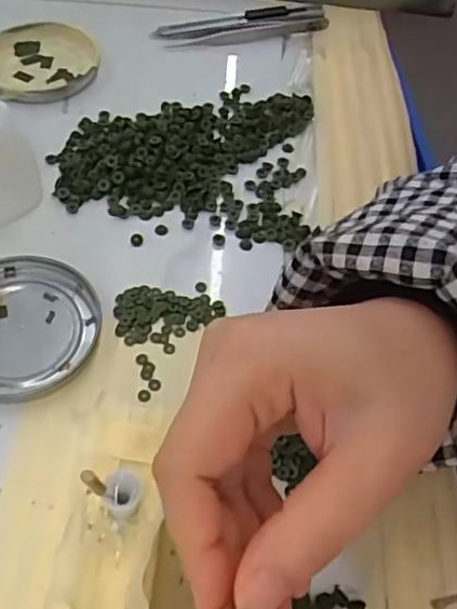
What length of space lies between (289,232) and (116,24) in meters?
0.227

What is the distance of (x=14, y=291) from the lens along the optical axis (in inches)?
12.52

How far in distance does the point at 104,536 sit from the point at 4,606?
0.053 m

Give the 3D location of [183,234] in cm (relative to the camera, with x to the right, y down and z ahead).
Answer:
(-2.6, -3.9, 35.0)

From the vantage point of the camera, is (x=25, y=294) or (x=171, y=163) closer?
(x=25, y=294)

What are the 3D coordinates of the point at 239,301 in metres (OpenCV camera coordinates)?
(0.005, -0.002, 0.328)

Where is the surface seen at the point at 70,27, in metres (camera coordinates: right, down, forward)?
(-0.114, -0.200, 0.441)

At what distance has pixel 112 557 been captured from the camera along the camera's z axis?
22.1 cm

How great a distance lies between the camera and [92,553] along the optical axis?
222mm

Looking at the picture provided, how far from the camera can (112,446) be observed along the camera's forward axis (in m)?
0.244

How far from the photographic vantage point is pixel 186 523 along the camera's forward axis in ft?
0.570

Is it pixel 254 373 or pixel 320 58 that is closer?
pixel 254 373

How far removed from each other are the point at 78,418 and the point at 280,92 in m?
0.276

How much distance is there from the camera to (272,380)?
182 mm

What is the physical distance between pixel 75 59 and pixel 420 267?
1.062ft

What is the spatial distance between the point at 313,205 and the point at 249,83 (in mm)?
117

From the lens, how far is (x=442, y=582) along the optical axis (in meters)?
0.258

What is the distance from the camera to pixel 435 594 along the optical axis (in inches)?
10.07

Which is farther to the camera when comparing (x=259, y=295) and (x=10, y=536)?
(x=259, y=295)

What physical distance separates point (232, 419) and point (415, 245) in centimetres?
8.7

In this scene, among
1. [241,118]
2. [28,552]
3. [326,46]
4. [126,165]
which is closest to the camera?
[28,552]

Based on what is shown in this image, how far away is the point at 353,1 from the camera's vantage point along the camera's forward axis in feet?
1.622

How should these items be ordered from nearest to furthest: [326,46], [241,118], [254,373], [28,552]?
[254,373] → [28,552] → [241,118] → [326,46]
